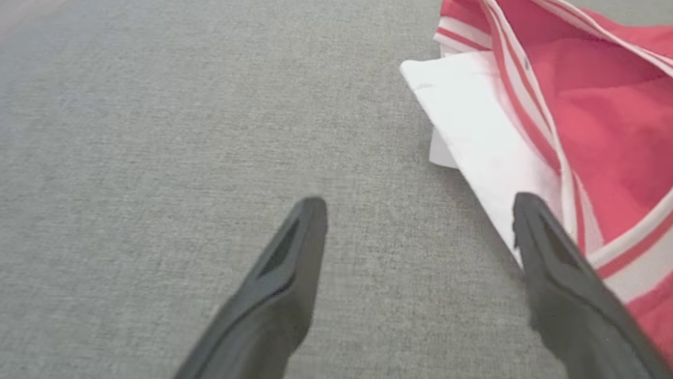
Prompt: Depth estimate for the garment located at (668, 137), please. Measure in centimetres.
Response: 15.3 cm

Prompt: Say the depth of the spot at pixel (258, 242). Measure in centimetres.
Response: 18.6 cm

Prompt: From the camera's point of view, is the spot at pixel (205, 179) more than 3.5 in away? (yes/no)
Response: yes

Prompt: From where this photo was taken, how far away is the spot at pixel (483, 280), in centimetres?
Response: 16.7 cm

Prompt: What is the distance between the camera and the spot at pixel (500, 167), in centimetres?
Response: 17.4 cm

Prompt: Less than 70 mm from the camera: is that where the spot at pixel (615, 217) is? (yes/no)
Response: no

